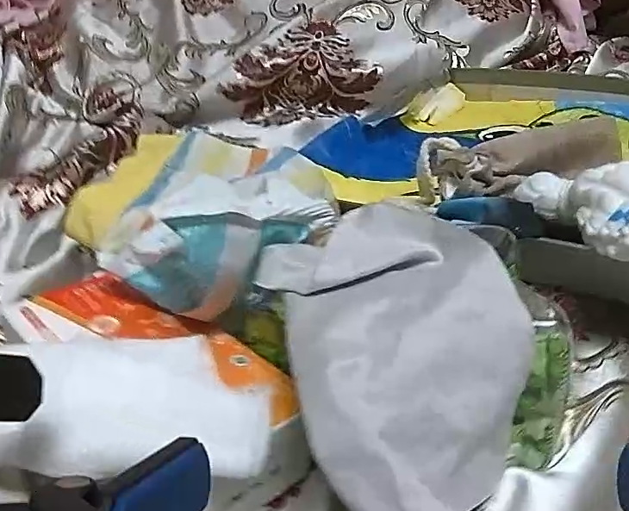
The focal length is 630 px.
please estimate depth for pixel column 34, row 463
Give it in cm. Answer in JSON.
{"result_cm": 19.6}
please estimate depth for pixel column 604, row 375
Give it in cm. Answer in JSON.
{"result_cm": 27.4}
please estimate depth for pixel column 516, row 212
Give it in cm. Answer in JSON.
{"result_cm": 32.5}
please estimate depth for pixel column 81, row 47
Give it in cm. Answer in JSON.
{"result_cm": 64.1}
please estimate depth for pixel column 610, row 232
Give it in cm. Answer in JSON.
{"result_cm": 27.7}
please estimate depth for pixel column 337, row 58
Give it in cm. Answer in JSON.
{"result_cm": 66.0}
